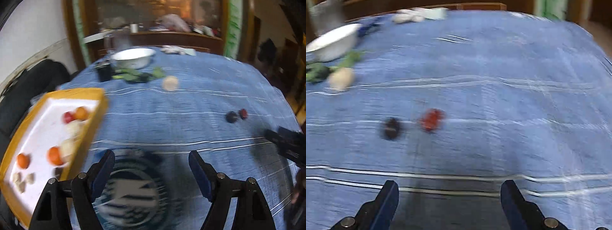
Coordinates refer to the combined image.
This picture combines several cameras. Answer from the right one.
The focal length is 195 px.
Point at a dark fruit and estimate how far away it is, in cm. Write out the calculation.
Position in the image: (390, 128)
Endpoints: (383, 137), (400, 120)
Size in pixels = √((400 - 383)² + (137 - 120)²) = 24 px
Actual size ≈ 2.4 cm
Distance from the camera = focal length · actual size / size in pixels = 195 · 2.4 / 24 = 19.5 cm
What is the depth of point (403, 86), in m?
0.251
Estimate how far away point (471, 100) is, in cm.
22.0
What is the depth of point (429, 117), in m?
0.192
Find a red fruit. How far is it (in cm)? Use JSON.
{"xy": [431, 119], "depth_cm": 19.1}
